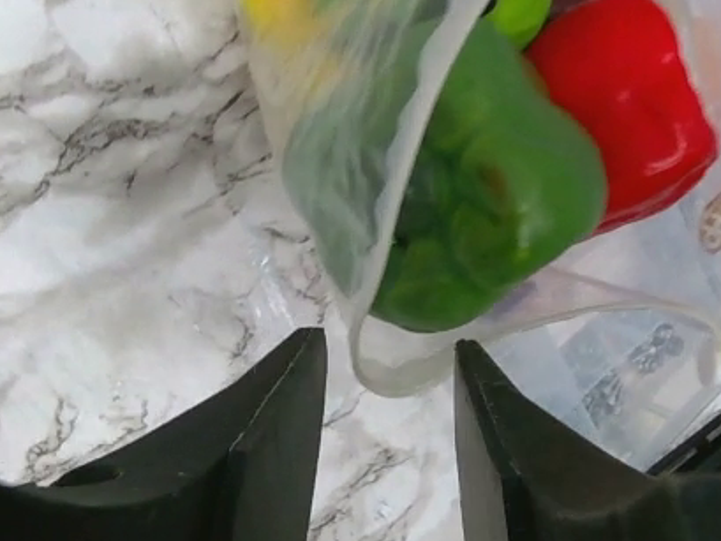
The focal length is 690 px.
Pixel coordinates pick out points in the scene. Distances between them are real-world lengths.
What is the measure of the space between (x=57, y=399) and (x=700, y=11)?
39.7 centimetres

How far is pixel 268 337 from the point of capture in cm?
31.6

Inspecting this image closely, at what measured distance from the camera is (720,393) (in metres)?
0.45

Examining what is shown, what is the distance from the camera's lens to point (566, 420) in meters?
0.39

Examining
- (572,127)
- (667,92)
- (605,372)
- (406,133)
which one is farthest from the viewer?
(605,372)

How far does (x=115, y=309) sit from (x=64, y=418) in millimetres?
48

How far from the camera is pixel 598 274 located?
1.247 ft

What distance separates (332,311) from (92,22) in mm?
155

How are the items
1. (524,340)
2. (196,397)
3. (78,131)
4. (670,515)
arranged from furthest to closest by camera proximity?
(524,340), (196,397), (78,131), (670,515)

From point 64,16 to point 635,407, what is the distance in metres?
0.37

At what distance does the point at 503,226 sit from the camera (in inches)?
5.81

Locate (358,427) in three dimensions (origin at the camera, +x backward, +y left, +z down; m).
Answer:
(-0.342, 0.000, 0.077)

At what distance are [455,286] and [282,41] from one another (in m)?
0.12

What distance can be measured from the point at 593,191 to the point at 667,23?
0.08 m

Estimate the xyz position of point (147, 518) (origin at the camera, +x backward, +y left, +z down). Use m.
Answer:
(-0.058, 0.017, 0.020)

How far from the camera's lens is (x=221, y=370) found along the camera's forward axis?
310 millimetres

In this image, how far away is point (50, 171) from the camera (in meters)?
0.27

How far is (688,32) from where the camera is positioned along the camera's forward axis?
1.283 ft

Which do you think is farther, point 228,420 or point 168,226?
point 168,226

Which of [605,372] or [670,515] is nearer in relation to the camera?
[670,515]

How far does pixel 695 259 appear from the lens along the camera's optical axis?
0.42 meters

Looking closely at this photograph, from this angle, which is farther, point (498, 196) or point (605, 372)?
point (605, 372)

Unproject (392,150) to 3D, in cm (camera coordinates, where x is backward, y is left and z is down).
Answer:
(-13.2, -0.6, -2.3)
